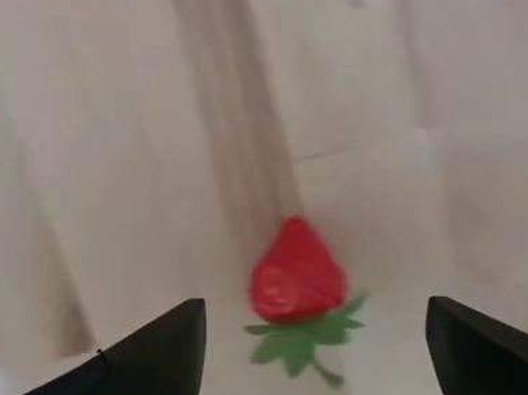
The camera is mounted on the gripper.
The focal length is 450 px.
Does the red strawberry measure less than 5cm from side to side?
=> Yes.
What's the camera depth reading for the red strawberry?
=> 13.4cm.
